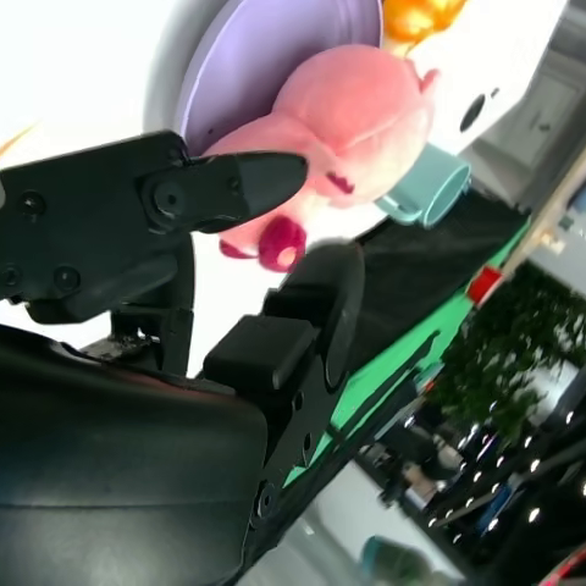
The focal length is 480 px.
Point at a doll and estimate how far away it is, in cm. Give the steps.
Pixel: (357, 110)
Edges: (274, 101), (368, 203)
Span in pixels = √((368 − 274)² + (203 − 101)²) = 139 px
True span ≈ 9.4 cm
Distance from the camera = focal length × true span ÷ span in pixels = 480 × 9.4 ÷ 139 = 32.5 cm
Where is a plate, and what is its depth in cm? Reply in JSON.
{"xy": [266, 50], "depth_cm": 31.7}
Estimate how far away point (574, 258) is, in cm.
221.2
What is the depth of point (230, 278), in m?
0.472
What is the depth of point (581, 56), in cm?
174.5
